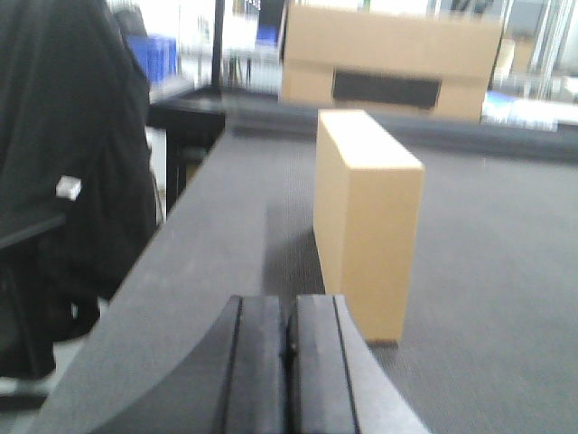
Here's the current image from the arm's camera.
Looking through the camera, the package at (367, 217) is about 12.7 inches away.
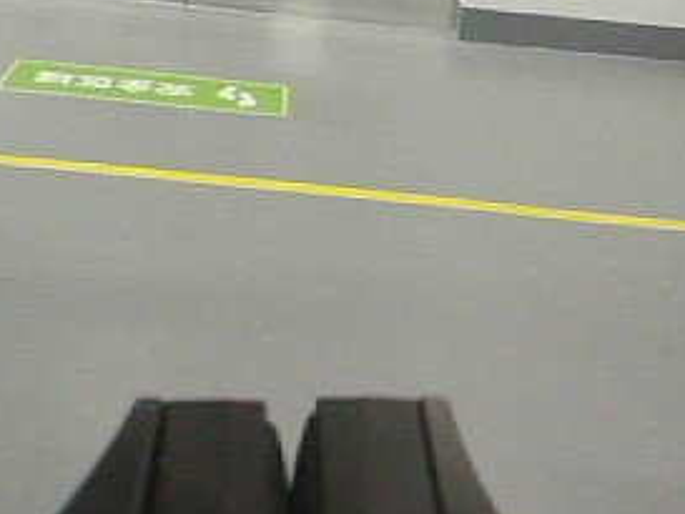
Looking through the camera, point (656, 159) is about 121.2 inches away.
